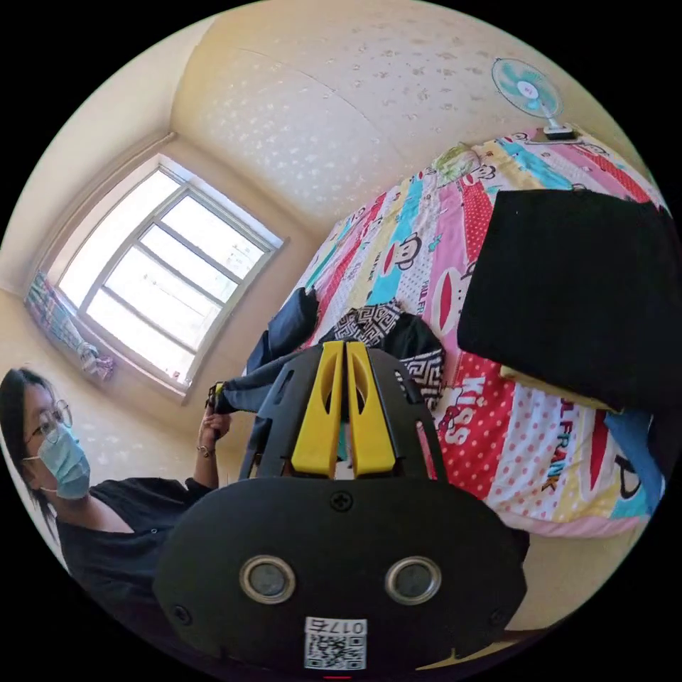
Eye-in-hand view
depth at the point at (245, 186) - 2.08 m
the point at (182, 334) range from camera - 2.03 m
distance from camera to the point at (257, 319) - 2.38 m
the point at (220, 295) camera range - 2.29 m
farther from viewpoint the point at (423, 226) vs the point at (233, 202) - The point at (233, 202)
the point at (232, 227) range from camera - 2.32 m
